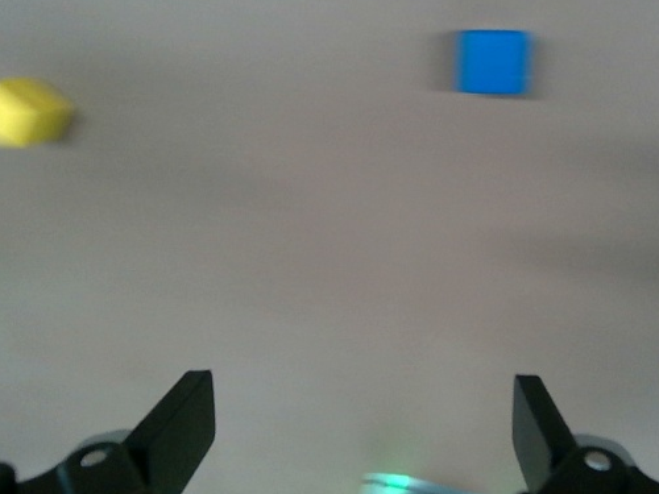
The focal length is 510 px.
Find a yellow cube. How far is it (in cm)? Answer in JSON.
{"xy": [23, 112], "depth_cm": 49.1}
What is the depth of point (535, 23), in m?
0.442
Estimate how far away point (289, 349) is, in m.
0.611
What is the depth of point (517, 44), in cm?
40.7
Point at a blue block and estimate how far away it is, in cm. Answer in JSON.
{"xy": [494, 57], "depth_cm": 41.2}
